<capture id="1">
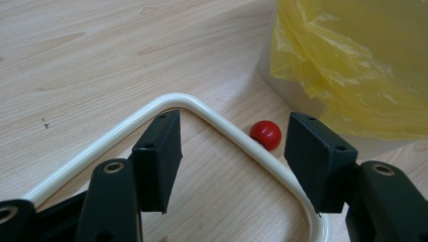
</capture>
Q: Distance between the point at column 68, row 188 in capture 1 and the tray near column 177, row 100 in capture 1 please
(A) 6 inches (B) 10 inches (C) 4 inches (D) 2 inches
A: (C)
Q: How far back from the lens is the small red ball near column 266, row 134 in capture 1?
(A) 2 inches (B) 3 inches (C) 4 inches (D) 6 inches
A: (D)
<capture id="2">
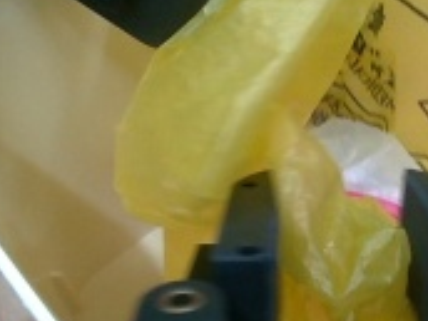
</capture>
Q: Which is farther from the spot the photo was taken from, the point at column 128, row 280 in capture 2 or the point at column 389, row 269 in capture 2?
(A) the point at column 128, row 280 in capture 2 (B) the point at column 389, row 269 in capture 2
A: (A)
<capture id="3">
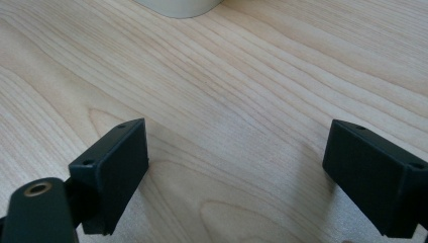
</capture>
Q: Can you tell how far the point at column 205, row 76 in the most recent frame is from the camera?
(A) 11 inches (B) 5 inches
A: (B)
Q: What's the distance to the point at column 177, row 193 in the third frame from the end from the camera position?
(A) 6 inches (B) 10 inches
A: (A)
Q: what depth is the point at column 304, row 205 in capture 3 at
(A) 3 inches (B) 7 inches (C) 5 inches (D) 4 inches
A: (D)
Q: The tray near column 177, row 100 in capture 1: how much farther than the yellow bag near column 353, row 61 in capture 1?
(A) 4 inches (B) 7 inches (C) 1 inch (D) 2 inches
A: (D)
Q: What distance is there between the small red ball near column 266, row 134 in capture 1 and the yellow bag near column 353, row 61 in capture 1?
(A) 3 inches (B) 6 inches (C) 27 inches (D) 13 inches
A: (A)
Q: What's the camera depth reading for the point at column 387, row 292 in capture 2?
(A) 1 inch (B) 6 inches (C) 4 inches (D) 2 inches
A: (C)
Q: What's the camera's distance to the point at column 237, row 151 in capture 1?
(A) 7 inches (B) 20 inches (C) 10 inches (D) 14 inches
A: (A)
